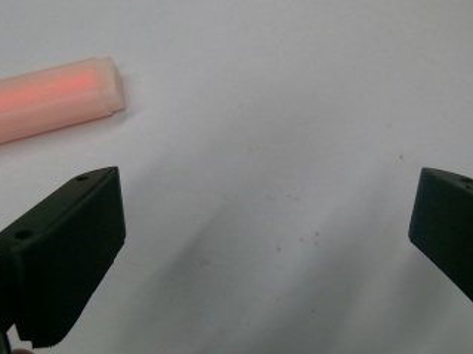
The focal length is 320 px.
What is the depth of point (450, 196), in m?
0.078
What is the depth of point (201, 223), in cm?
12.6
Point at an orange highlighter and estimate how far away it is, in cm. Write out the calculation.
Position in the image: (27, 103)
Edges: (15, 76), (30, 136)
Span in pixels = √((30 - 15)² + (136 - 76)²) = 62 px
True span ≈ 2.7 cm
Distance from the camera = focal length × true span / span in pixels = 320 × 2.7 / 62 = 13.9 cm
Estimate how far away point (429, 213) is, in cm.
8.5
